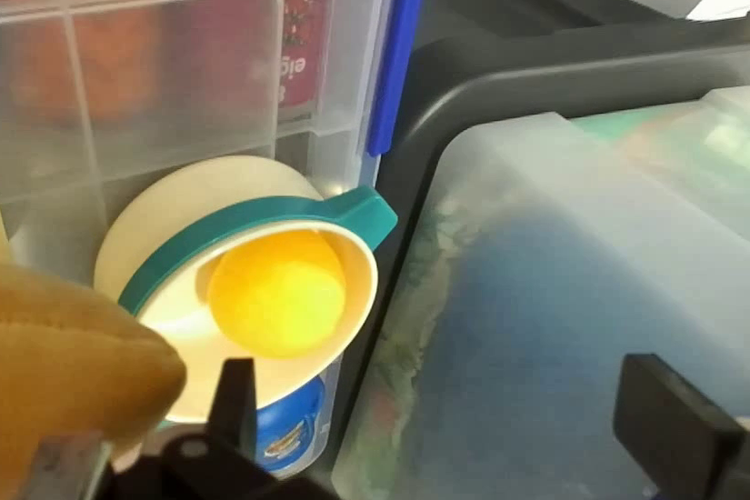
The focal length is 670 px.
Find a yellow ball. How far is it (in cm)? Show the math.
Location: (275, 296)
Edge pixels: (214, 318), (343, 275)
Size in pixels = sqrt((343 - 214)**2 + (318 - 275)**2) = 136 px
Real size ~ 6.6 cm
Distance from the camera = focal length * real size / size in pixels = 670 * 6.6 / 136 = 32.5 cm
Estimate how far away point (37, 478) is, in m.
0.104
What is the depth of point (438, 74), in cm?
41.9
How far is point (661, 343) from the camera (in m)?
0.325
